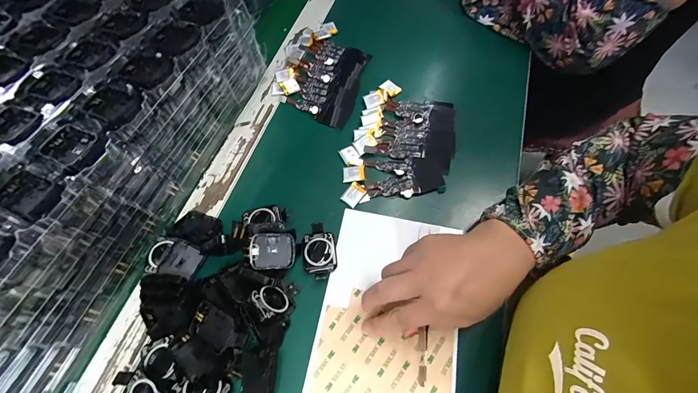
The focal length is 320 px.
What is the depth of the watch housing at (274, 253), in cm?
31.2
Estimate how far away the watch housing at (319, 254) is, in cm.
32.0
